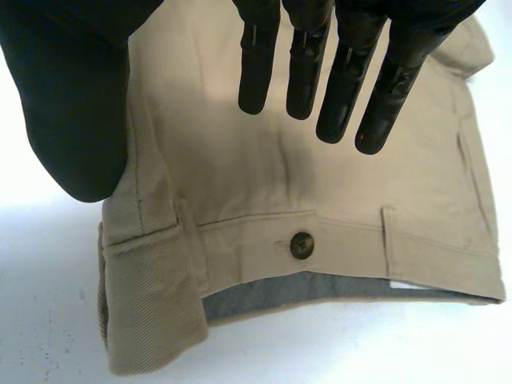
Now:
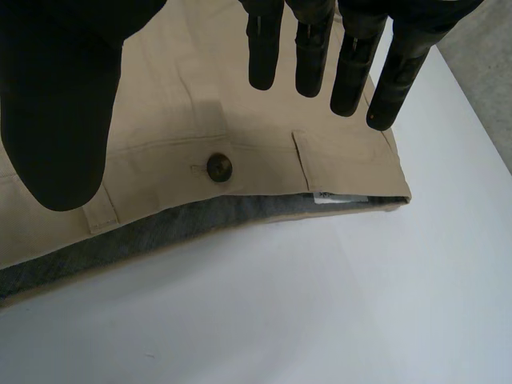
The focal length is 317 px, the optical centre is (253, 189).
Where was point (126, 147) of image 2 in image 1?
[222, 219]
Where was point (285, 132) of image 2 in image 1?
[374, 207]
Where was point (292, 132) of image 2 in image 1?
[382, 208]
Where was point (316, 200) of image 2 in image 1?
[392, 284]
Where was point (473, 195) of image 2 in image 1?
out of view
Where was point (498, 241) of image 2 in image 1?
out of view
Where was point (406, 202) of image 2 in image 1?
[497, 302]
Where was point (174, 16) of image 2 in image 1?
[287, 81]
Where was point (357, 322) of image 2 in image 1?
out of view
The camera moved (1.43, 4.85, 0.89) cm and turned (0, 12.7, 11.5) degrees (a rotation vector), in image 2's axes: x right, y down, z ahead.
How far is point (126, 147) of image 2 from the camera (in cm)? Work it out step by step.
In image 1: (222, 219)
Lens distortion: small
With the camera's turn undone = (222, 219) rotated by (0, -12.7, -11.5) degrees = (156, 233)
Parallax in y = 233 - 147 = 86 px
Pixels from centre = 233 - 189 = 44 px
Depth = (focal length × move down - pixels from centre × move ahead) / parallax = (317 × 4.85 - 44 × 0.89) / 86 = (1537.45 - 39.16) / 86 = 1498.29 / 86 = 17.4 cm
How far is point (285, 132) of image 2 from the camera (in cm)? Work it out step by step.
In image 1: (374, 207)
Lens distortion: small
With the camera's turn undone = (374, 207) rotated by (0, -12.7, -11.5) degrees = (300, 190)
Parallax in y = 190 - 132 = 58 px
Pixels from centre = 190 - 189 = 1 px
Depth = (focal length × move down - pixels from centre × move ahead) / parallax = (317 × 4.85 - 1 × 0.89) / 58 = (1537.45 - 0.89) / 58 = 1536.56 / 58 = 26.5 cm
